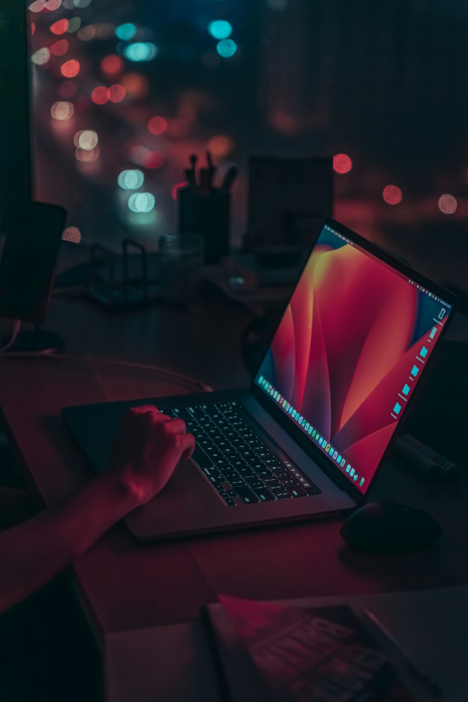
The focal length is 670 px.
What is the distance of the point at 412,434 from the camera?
0.94 m

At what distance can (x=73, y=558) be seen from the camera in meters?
0.69

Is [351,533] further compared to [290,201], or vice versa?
[290,201]

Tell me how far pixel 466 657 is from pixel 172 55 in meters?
2.04

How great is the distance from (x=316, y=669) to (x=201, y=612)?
118 mm

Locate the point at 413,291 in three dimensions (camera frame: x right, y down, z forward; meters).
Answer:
(0.21, -0.07, 0.79)

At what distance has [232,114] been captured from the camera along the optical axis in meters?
2.23

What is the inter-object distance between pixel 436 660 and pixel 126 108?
2.01 metres

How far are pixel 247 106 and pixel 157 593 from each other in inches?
74.5

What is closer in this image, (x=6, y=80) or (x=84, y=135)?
(x=6, y=80)

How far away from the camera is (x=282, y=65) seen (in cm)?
212

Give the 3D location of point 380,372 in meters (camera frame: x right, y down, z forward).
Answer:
(0.17, 0.03, 0.81)

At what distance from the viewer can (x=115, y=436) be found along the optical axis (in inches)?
35.1

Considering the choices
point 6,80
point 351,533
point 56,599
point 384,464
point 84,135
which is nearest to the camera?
point 351,533

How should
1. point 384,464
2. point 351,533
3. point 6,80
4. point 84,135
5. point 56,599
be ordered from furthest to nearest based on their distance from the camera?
point 84,135
point 6,80
point 56,599
point 384,464
point 351,533

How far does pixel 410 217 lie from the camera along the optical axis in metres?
1.74

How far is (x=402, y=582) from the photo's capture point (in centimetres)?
68

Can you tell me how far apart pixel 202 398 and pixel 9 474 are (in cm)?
57

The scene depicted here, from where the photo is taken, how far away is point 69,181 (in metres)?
2.09

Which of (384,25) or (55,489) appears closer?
(55,489)

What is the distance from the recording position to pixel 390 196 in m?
1.82

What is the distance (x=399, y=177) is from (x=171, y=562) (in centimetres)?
137

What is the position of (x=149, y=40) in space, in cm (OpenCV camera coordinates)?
(-27, -99, 214)
